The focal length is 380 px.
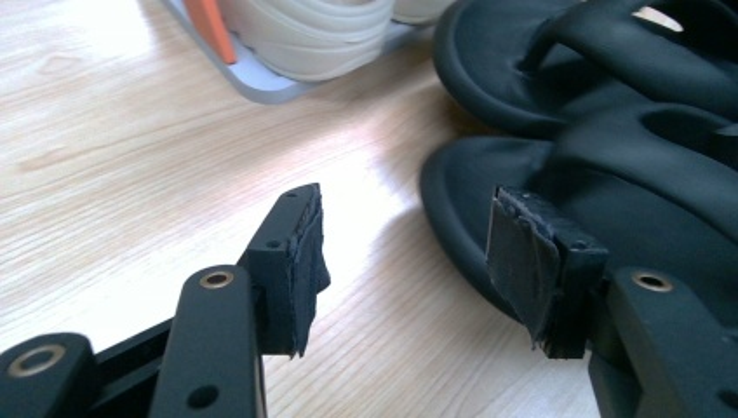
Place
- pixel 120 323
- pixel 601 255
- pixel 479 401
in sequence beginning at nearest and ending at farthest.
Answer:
1. pixel 601 255
2. pixel 120 323
3. pixel 479 401

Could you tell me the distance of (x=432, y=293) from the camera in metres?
0.206

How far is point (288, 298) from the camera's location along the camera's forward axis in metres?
0.077

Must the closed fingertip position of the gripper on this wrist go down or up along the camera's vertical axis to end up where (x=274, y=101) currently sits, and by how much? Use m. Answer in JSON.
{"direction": "up", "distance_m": 0.069}

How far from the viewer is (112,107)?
8.23 inches

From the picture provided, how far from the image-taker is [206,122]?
0.219m

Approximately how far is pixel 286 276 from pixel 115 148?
17.7 centimetres

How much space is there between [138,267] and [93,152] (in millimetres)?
70

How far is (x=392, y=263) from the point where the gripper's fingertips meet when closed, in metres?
0.100

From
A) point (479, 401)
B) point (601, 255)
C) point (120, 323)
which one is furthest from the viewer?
point (479, 401)

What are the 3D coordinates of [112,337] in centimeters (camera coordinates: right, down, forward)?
(-11.1, 5.5, 16.1)

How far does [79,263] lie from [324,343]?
0.118m

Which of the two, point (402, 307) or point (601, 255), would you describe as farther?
point (402, 307)

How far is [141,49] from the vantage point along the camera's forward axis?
0.757 ft

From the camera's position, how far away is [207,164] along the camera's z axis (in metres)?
0.207

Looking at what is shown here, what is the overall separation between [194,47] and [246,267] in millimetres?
220

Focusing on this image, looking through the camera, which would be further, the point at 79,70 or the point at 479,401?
the point at 79,70

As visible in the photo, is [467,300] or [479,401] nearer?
[479,401]

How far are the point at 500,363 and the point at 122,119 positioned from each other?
0.798ft

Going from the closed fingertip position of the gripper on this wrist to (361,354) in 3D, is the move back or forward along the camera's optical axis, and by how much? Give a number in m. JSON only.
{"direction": "forward", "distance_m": 0.071}

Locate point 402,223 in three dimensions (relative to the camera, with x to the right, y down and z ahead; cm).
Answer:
(2.0, 0.8, 22.1)

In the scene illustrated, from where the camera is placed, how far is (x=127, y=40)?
0.232 metres

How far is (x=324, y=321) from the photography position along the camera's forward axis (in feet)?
0.609

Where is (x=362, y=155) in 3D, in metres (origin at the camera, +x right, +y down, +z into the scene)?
(-0.004, -0.033, 0.235)

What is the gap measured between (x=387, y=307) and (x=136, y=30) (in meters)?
0.230

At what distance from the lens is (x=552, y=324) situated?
79 mm

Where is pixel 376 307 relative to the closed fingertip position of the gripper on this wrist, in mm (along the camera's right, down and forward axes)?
(-6, 49, 83)
